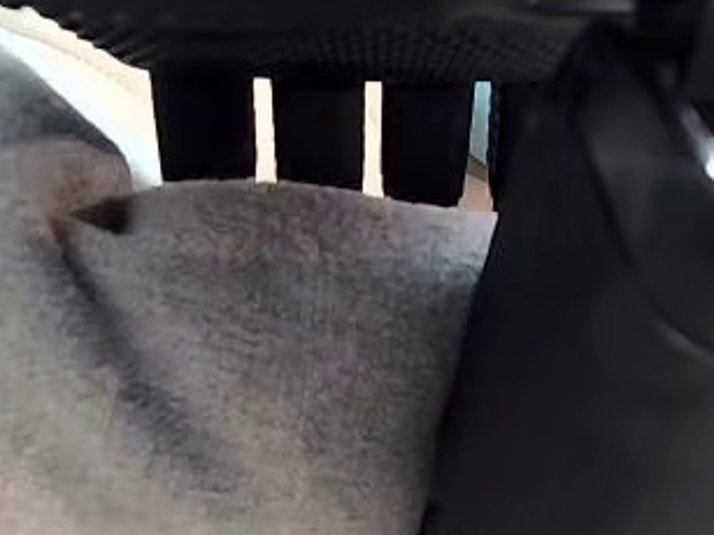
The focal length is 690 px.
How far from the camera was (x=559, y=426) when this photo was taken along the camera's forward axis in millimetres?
57

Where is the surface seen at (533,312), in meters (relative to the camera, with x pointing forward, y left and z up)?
(0.057, -0.015, -0.004)

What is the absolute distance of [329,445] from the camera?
67mm

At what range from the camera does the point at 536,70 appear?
68mm

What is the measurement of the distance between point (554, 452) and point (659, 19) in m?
0.036

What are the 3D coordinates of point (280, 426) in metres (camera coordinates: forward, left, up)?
(0.066, 0.007, -0.015)

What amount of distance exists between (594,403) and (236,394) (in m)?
0.032

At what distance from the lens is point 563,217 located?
5.3 centimetres

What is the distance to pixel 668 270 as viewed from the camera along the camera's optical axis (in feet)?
0.153

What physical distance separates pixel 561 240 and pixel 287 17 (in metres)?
0.030

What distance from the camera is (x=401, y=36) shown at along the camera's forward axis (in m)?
0.064

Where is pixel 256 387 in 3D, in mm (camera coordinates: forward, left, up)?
(65, 9, -11)

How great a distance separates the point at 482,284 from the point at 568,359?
0.045 feet

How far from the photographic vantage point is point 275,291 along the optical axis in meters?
0.066

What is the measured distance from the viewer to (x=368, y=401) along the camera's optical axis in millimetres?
67

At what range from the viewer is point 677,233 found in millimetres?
46

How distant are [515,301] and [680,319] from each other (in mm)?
15
